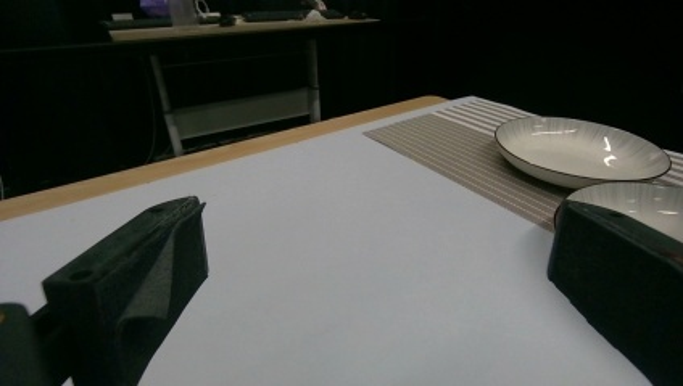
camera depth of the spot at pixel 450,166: 17 in.
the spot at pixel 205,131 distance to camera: 66 in.
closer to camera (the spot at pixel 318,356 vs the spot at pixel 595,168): The spot at pixel 318,356.
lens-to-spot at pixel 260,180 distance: 16 in.
